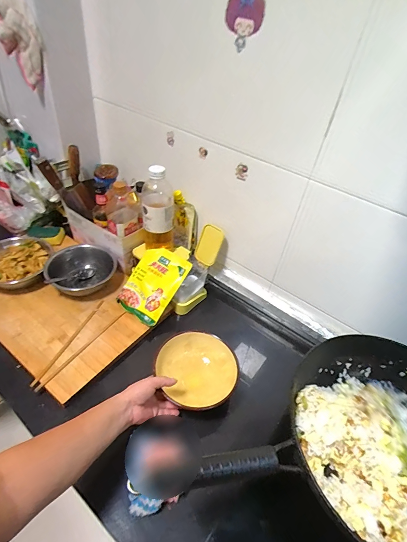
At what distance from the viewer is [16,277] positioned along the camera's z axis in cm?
77.4

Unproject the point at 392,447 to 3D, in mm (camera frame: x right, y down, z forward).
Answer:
(280, 261, 449)

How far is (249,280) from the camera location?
0.852 metres

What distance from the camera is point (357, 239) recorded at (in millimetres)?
677

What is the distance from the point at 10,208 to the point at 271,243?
832mm

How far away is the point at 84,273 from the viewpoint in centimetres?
85.0

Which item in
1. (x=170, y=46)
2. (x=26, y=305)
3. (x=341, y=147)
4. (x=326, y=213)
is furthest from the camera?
(x=170, y=46)

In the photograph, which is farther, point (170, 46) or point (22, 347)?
point (170, 46)

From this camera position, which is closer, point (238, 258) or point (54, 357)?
point (54, 357)

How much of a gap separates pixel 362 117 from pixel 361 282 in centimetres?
35.8

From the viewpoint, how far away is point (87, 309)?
76.3 centimetres

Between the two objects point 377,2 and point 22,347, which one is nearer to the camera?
point 377,2

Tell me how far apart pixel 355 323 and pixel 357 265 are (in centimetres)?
14.7

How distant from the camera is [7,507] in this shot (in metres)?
0.325

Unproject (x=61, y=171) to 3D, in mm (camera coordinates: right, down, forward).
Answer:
(-421, -295, 896)

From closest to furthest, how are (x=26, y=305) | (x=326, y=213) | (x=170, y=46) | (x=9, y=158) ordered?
(x=326, y=213)
(x=26, y=305)
(x=9, y=158)
(x=170, y=46)

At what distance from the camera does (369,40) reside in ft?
1.520

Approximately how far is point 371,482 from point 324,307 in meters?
0.392

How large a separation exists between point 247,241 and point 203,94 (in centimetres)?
74.1

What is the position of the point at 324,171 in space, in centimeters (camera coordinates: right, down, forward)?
(23.9, -19.7, 59.9)

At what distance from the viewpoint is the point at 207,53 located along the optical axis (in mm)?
1170

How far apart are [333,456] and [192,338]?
357 millimetres

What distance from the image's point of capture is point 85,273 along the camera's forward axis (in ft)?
2.789
